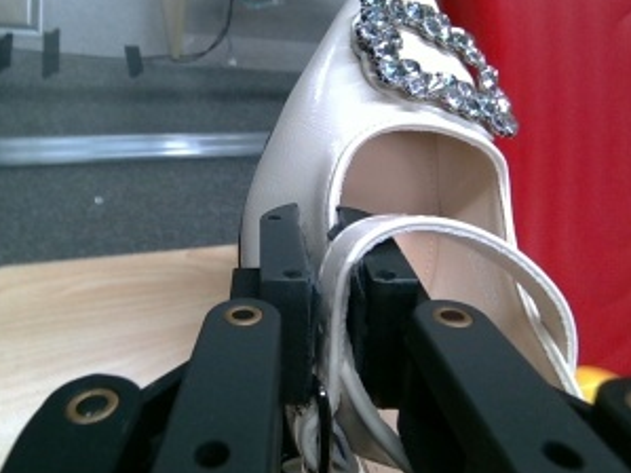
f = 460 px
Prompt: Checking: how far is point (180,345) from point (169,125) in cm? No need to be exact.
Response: 110 centimetres

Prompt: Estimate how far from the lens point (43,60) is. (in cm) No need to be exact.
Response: 135 centimetres

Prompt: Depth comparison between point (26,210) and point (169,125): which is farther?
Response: point (169,125)

